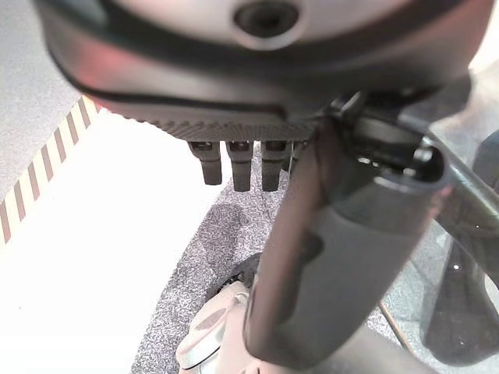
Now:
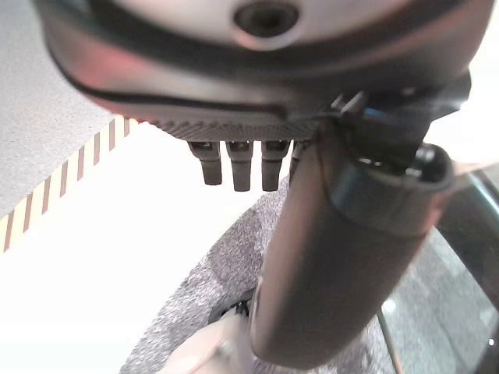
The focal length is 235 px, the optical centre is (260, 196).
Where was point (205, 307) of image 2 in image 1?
[199, 291]
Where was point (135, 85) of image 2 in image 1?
on the gripper
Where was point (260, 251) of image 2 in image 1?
[241, 228]
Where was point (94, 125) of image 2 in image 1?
[40, 139]
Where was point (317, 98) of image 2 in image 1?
on the gripper
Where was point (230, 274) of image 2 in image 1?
[218, 256]
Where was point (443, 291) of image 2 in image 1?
hidden
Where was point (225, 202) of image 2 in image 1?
[197, 190]
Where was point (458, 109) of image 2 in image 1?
on the gripper
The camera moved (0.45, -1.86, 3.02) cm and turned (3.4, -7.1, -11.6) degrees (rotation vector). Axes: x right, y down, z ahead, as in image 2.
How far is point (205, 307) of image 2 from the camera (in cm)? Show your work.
In image 1: (199, 291)
Lens distortion: small
Corrected for the turn = (199, 291) rotated by (-3.4, 7.1, 11.6) degrees = (209, 293)
Disparity in y = 293 - 307 = -14 px
Pixels from centre = 293 - 196 = 97 px
Depth = (focal length × move down - pixels from centre × move ahead) / disparity = (235 × (-1.86) - 97 × 3.02) / (-14) = (-437.1 - 292.94) / (-14) = -730.04 / (-14) = 52.1 cm
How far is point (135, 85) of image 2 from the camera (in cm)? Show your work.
In image 1: it moves with the camera, so can't triangulate
Estimated depth ≈ 5.2 cm
